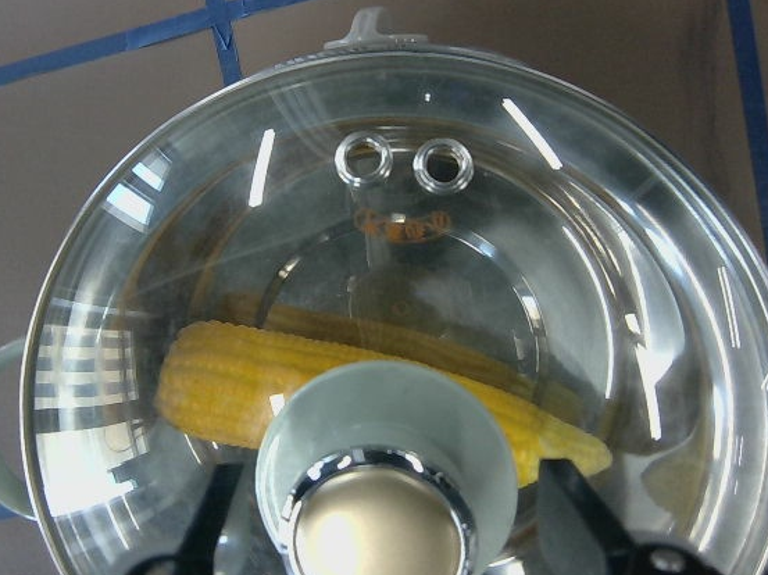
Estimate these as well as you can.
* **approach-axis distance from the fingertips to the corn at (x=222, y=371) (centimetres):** 8.7
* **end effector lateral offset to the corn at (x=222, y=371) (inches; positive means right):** -2.3
